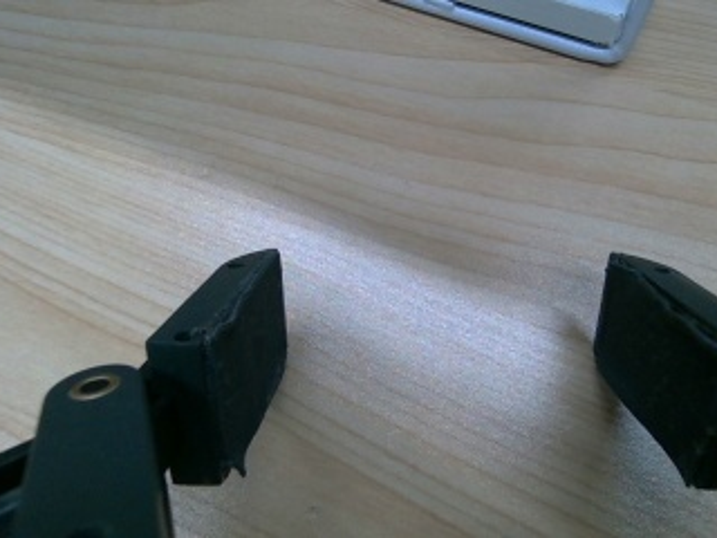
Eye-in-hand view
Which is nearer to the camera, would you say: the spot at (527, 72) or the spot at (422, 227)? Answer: spot at (422, 227)
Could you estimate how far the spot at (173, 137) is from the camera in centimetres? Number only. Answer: 14.0
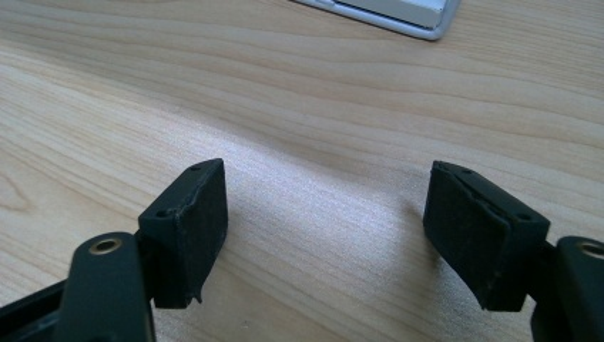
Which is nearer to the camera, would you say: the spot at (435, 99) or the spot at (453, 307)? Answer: spot at (453, 307)
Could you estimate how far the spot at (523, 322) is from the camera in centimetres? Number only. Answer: 8.8
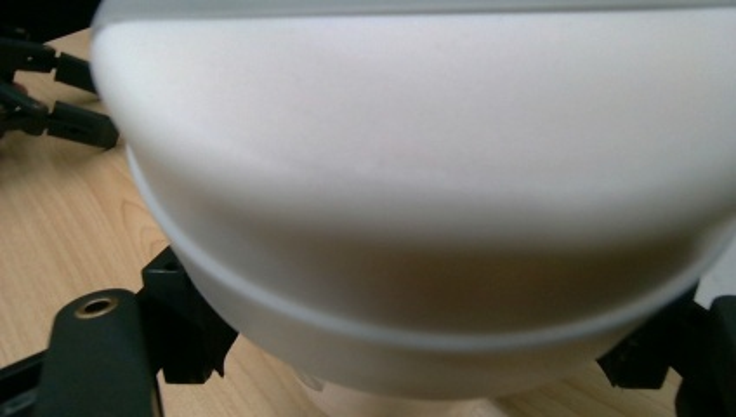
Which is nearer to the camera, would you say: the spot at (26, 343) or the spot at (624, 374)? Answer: spot at (624, 374)
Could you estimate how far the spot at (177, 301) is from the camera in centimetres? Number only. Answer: 7.5
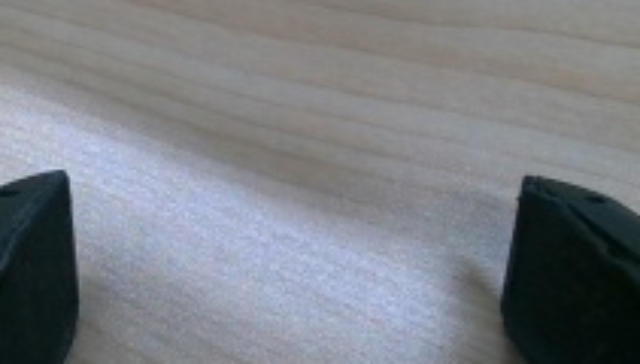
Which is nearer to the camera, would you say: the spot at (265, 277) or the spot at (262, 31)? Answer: spot at (265, 277)
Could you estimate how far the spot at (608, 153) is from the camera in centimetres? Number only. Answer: 12.9
